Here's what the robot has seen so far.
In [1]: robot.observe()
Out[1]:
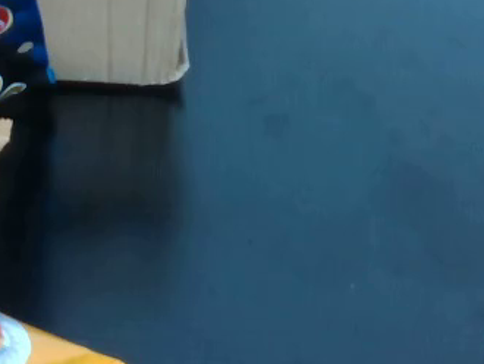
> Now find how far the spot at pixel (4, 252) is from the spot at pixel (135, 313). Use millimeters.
roughly 66 mm
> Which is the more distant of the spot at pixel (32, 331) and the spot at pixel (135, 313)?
It's the spot at pixel (135, 313).
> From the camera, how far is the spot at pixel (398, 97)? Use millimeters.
Approximately 524 mm.
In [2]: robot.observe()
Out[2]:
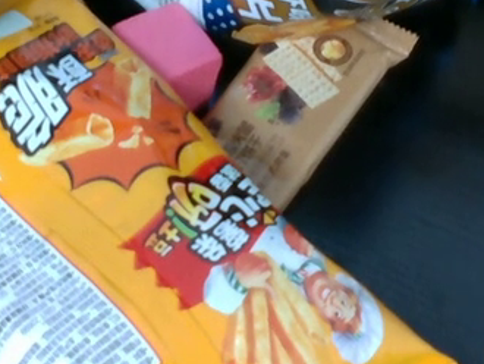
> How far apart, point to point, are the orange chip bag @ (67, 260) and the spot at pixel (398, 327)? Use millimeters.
About 123 mm apart.
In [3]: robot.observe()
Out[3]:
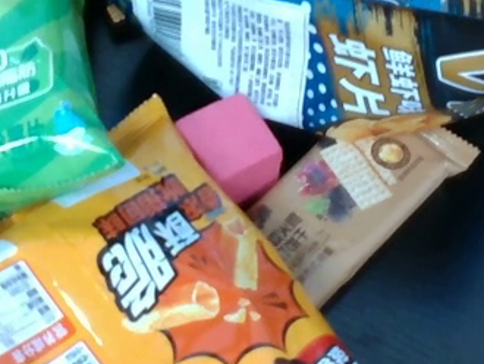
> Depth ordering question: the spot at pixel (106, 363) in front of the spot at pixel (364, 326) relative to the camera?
Yes
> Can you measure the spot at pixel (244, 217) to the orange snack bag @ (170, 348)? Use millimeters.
Estimated: 74 mm.
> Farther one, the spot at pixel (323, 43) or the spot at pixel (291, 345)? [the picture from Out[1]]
It would be the spot at pixel (323, 43).
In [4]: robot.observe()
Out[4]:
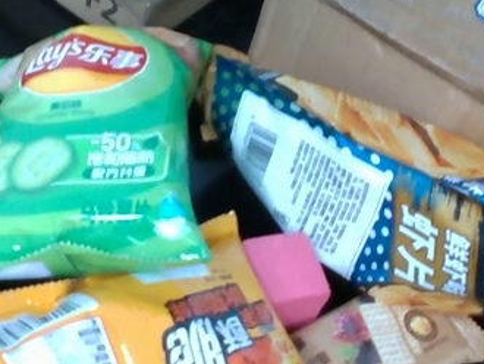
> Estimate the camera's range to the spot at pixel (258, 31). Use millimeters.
Estimated at 530 mm.
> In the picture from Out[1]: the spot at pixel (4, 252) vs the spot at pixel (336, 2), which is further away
The farther one is the spot at pixel (336, 2).
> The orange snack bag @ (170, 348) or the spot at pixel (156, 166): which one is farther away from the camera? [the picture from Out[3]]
The spot at pixel (156, 166) is further.
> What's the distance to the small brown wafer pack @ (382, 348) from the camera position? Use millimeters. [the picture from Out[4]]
Its depth is about 456 mm.
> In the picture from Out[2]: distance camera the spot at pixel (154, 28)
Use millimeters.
Somewhere near 390 mm.
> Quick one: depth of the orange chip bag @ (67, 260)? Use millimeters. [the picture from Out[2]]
The orange chip bag @ (67, 260) sits about 301 mm away.
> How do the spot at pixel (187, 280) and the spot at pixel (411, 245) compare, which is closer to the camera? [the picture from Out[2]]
The spot at pixel (187, 280) is closer to the camera.
